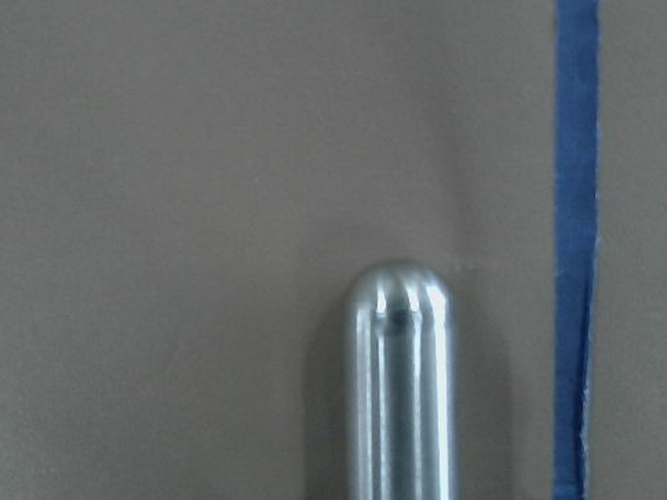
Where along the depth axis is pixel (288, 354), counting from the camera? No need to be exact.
151 millimeters
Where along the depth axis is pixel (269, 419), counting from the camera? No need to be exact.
154 millimeters
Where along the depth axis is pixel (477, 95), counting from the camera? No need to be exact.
141 millimeters
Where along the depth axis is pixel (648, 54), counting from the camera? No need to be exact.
138 millimeters
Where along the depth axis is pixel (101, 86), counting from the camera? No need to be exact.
143 millimeters
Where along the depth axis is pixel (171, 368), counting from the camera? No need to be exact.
152 millimeters
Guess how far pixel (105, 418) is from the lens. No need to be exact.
155 millimeters
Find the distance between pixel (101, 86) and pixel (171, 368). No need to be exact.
66 millimeters
